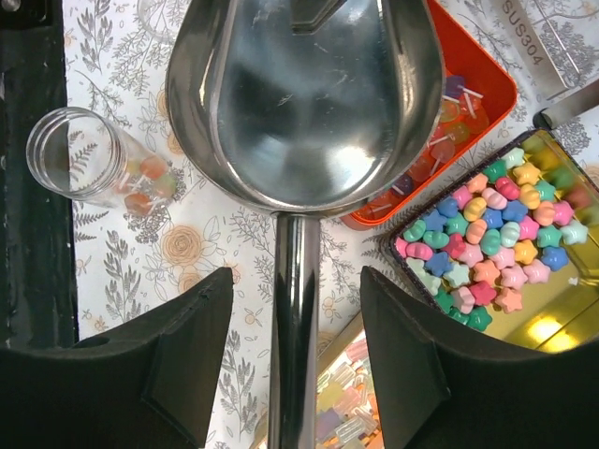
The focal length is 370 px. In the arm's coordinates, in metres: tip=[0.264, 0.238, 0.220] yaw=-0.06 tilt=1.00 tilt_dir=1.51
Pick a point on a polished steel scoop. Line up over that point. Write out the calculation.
Polished steel scoop: at (304, 123)
Where the gripper would land: (296, 275)
Gap right in the picture ≈ 0.003 m
Gap up in the picture ≈ 0.070 m
Picture right, in the arm's axes = (cos(yaw), sin(yaw)) = (cos(-0.06), sin(-0.06)) = (0.998, -0.060)
Picture up, in the arm's axes = (-sin(yaw), cos(yaw)) = (0.060, 0.998)
Move = gap right × picture right + gap up × picture up = 0.003 × (0.998, -0.060) + 0.070 × (0.060, 0.998) = (0.007, 0.070) m
Goal = tip + move = (0.264, 0.238) + (0.007, 0.070) = (0.271, 0.308) m
Length of the move = √(0.007² + 0.070²) = 0.070 m
Already lined up (within 0.02 m)? 0.070 ≥ 0.02, so no
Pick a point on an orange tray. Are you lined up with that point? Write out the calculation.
Orange tray: at (466, 58)
Where the gripper would land: (296, 275)
Gap right in the picture ≈ 0.154 m
Gap up in the picture ≈ 0.200 m
Picture right, in the arm's axes = (cos(yaw), sin(yaw)) = (cos(-0.06), sin(-0.06)) = (0.998, -0.060)
Picture up, in the arm's axes = (-sin(yaw), cos(yaw)) = (0.060, 0.998)
Move = gap right × picture right + gap up × picture up = 0.154 × (0.998, -0.060) + 0.200 × (0.060, 0.998) = (0.166, 0.190) m
Goal = tip + move = (0.264, 0.238) + (0.166, 0.190) = (0.430, 0.428) m
Length of the move = √(0.166² + 0.190²) = 0.252 m
Lined up (within 0.02 m)? 0.252 ≥ 0.02, so no
